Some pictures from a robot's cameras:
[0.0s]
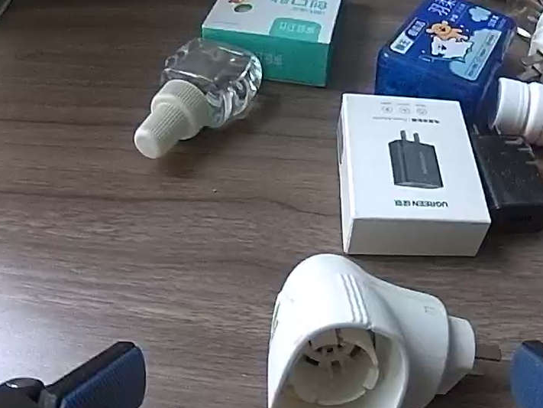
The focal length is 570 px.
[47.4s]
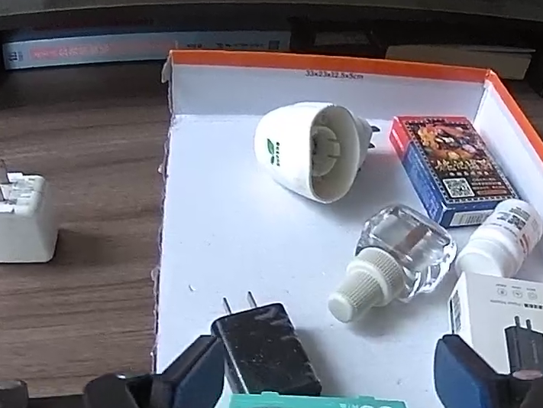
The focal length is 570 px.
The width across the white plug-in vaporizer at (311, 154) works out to 6.4 centimeters.
